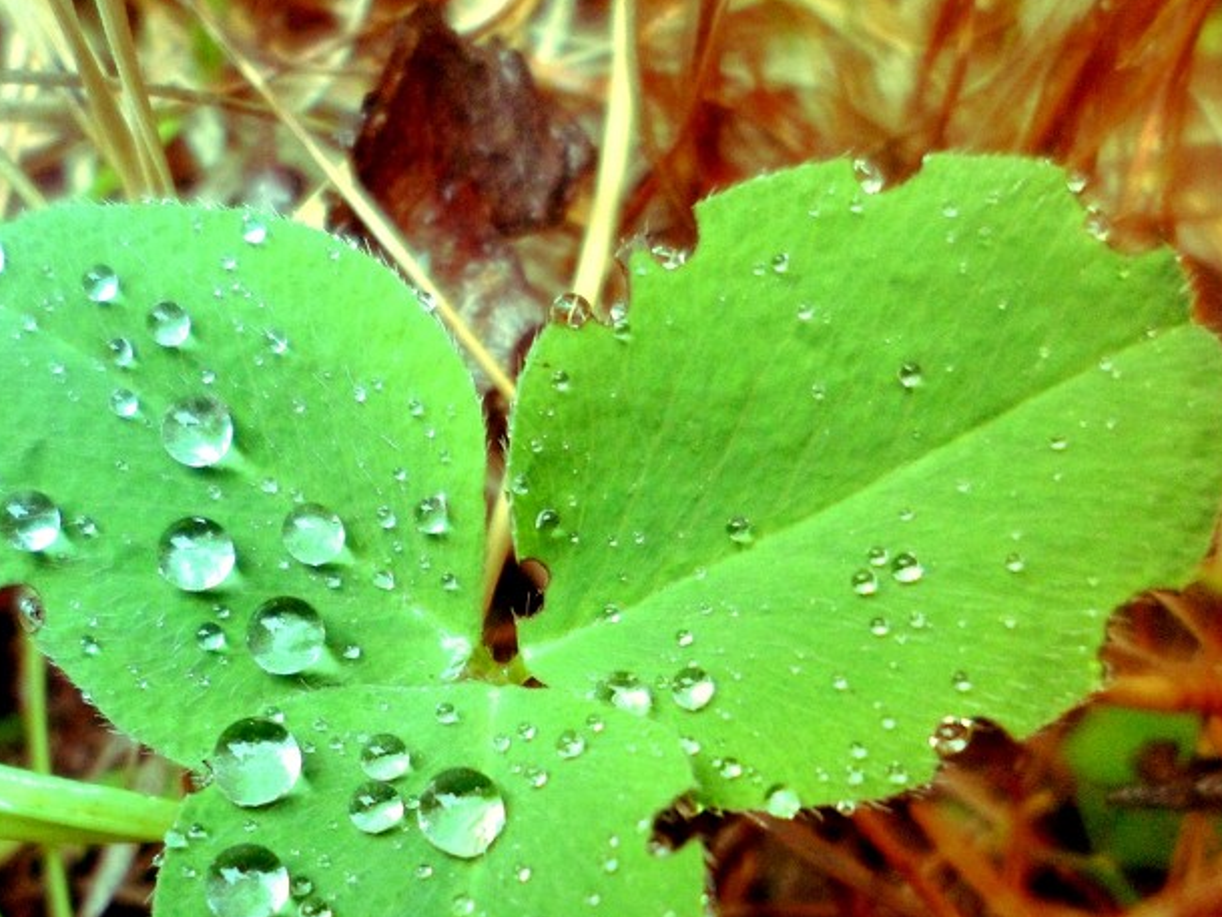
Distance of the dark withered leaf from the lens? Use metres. 0.048
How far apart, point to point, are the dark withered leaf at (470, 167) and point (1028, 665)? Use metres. 0.024
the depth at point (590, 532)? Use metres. 0.036
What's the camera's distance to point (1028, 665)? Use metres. 0.033
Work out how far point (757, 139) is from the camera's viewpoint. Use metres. 0.053
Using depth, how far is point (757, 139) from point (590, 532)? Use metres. 0.023
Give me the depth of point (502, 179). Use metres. 0.048
